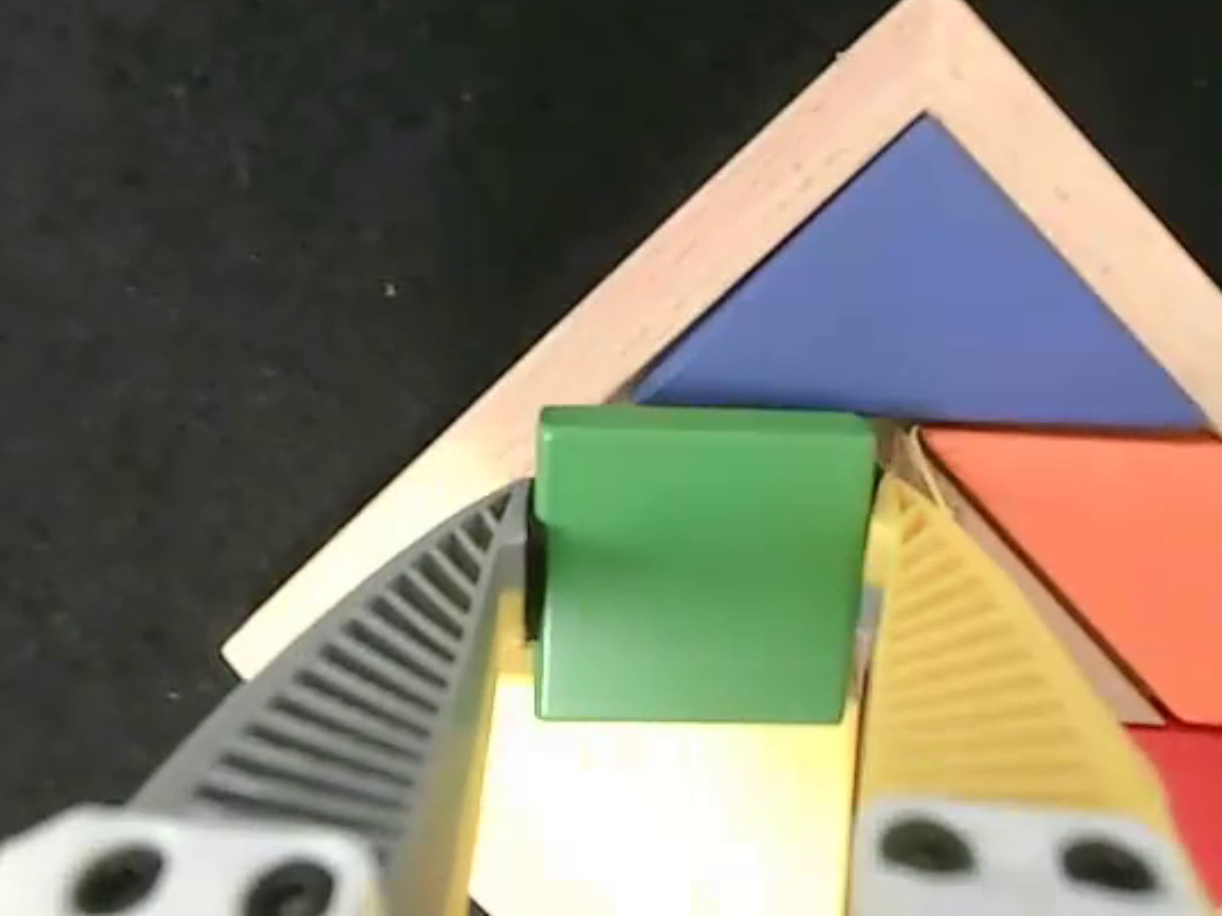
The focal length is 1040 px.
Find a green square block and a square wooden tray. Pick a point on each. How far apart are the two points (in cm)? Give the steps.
Green square block: pixel (702, 608), depth ≈ 11.9 cm
Square wooden tray: pixel (677, 268), depth ≈ 12.6 cm
Difference across the image ≈ 4.0 cm
Depth difference = 12.6 - 11.9 = 0.7 cm
Distance = √(difference across the image² + depth difference²) = √(4.0² + 0.7²) = 4.1 cm
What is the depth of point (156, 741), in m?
0.14
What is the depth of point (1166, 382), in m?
0.12
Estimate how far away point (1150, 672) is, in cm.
13.0
